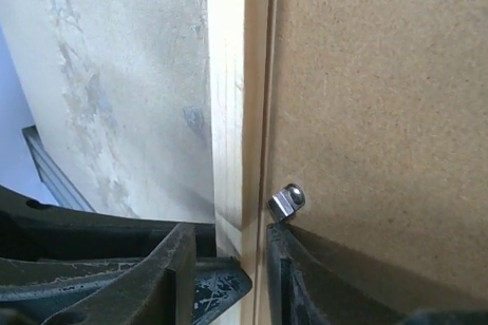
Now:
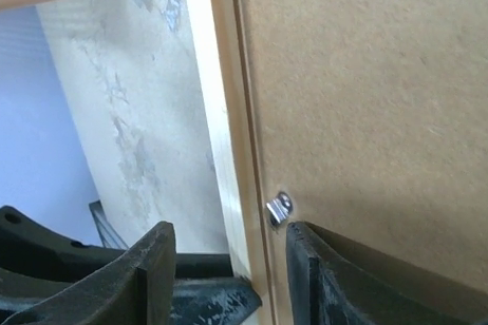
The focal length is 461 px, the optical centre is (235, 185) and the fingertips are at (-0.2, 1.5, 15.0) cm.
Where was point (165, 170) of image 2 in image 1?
[126, 114]
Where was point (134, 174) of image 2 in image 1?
[84, 110]
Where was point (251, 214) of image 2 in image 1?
[250, 197]
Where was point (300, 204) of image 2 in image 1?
[316, 203]
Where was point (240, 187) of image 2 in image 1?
[244, 170]
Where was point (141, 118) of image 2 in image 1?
[98, 51]
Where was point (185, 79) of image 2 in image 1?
[165, 20]
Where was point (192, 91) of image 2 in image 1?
[174, 36]
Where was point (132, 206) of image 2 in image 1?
[78, 141]
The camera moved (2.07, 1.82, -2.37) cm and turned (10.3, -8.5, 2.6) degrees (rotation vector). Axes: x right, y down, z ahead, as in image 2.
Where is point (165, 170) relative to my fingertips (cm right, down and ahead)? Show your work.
Same point in image 1: (126, 114)
Lens distortion: small
Corrected for the turn = (126, 114) rotated by (-10.3, 8.5, -2.6) degrees = (196, 202)
Shift in y = 202 - 170 = 32 px
Pixels from centre = 202 - 185 = 17 px
Depth = (focal length * move down - pixels from centre * move ahead) / shift = (461 * 1.82 - 17 * (-2.37)) / 32 = (839.02 - (-40.29)) / 32 = 879.31 / 32 = 27.5 cm
Right of the camera = (x - centre x) * depth / focal length = (165 - 235) * 27.5 / 461 = -4.2 cm
Down from the camera = (y - centre y) * depth / focal length = (170 - 185) * 27.5 / 461 = -0.9 cm
From the fingertips = (right, down, depth) - fingertips = (-4.2, -0.9, 27.5) - (-0.2, 1.5, 15.0) = (-4.0, -2.4, 12.5) cm
Between the fingers? no
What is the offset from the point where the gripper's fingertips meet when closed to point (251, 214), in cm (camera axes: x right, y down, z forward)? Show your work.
Same point in image 1: (250, 197)
Lens distortion: small
Corrected for the turn = (250, 197) rotated by (-10.3, 8.5, -2.6) degrees = (323, 280)
Shift in x = 323 - 251 = 72 px
Pixels from centre = 323 - 235 = 88 px
Depth = (focal length * move right - pixels from centre * move ahead) / shift = (461 * 2.07 - 88 * (-2.37)) / 72 = (954.27 - (-208.56)) / 72 = 1162.83 / 72 = 16.2 cm
Right of the camera = (x - centre x) * depth / focal length = (251 - 235) * 16.2 / 461 = 0.6 cm
Down from the camera = (y - centre y) * depth / focal length = (214 - 185) * 16.2 / 461 = 1.0 cm
From the fingertips = (right, down, depth) - fingertips = (0.6, 1.0, 16.2) - (-0.2, 1.5, 15.0) = (0.8, -0.5, 1.2) cm
Between the fingers? maybe
